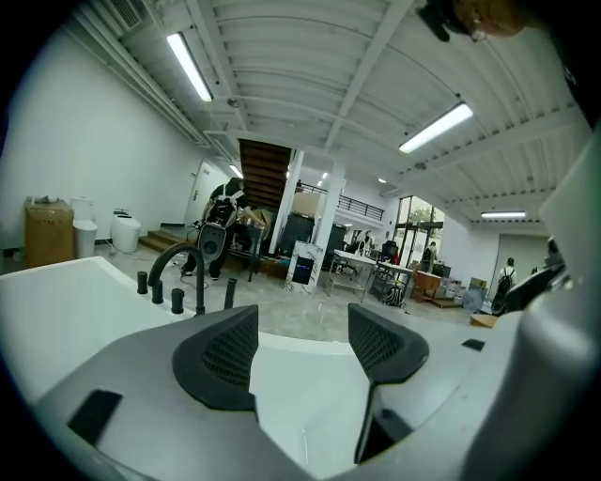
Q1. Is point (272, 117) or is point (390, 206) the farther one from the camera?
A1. Point (390, 206).

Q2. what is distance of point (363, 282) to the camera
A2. 10.9 feet.

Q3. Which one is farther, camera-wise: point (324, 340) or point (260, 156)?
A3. Point (260, 156).

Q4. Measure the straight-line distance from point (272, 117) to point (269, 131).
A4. 1.0 feet.

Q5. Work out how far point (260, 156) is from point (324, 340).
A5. 12.5 feet.

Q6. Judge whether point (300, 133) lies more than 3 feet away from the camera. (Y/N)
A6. Y.

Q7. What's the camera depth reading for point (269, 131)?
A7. 7.9 feet.

